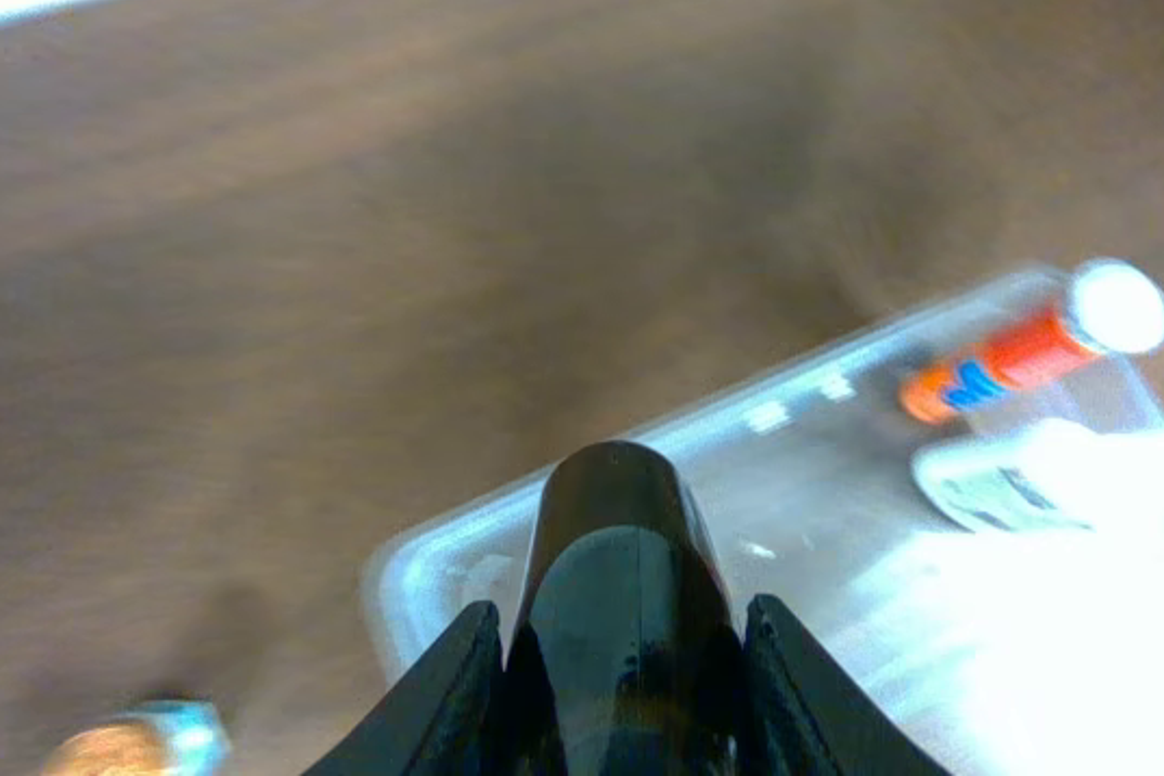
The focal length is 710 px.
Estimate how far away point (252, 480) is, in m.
0.352
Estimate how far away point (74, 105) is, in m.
0.396
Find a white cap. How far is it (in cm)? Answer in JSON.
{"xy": [1117, 300], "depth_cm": 26.6}
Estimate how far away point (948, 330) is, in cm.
41.3
